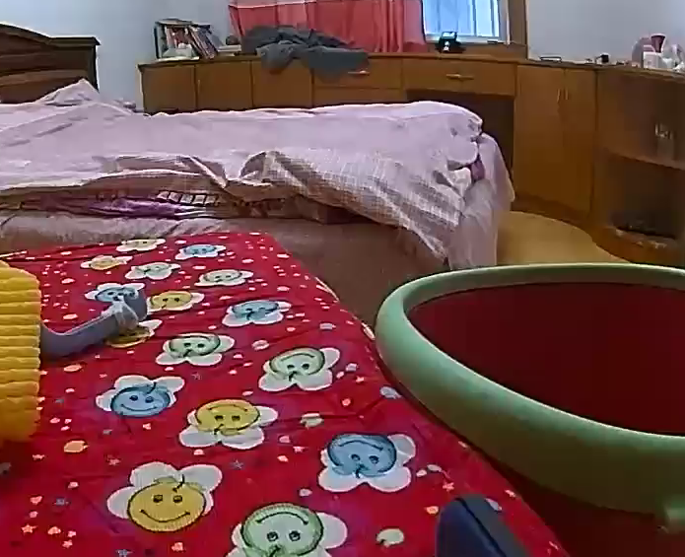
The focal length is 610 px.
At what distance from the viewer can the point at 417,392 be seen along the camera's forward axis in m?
0.248

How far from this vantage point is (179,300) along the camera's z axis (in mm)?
363

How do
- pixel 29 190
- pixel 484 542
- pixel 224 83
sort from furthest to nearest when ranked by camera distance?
pixel 224 83
pixel 29 190
pixel 484 542

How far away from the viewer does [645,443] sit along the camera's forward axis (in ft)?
0.641

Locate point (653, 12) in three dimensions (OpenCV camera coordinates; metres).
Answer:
(1.868, -1.495, 2.897)

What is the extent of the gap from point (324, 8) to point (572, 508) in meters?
3.668

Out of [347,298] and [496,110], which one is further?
[496,110]

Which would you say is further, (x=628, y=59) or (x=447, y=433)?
(x=628, y=59)

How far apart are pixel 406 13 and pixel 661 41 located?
1546 millimetres

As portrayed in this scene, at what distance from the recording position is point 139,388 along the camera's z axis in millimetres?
259

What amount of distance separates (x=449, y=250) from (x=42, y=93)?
2564 mm

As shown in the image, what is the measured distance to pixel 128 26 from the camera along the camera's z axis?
11.276 feet

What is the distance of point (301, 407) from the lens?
0.248 meters

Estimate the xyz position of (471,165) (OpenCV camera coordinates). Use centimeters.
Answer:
(33.3, -28.3, 149.1)

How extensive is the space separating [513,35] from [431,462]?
11.656 feet

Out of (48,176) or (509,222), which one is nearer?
(48,176)

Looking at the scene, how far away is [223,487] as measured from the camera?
19.7 cm

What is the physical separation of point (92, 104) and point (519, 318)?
2.733 metres

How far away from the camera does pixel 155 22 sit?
3.695 meters

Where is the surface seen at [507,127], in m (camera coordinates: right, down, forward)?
(0.907, -0.797, 3.102)

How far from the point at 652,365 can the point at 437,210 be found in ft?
1.860

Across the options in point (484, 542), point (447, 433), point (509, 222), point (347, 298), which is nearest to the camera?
point (484, 542)

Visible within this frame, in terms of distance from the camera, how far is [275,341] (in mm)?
306
